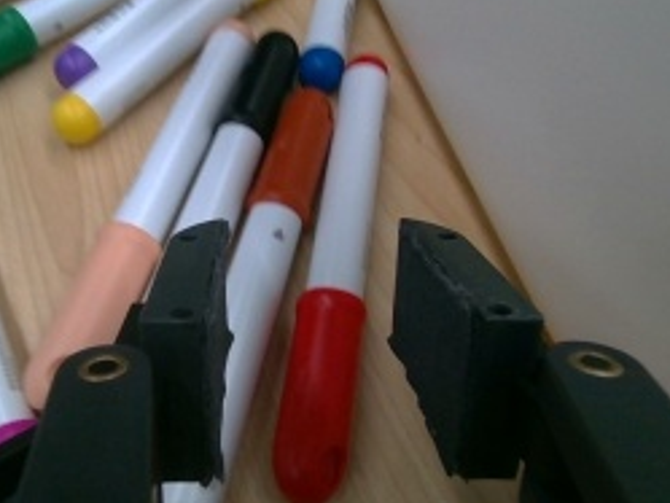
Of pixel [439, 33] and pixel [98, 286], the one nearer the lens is pixel [98, 286].
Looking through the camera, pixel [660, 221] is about twelve centimetres away.
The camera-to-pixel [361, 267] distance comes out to fifteen centimetres.
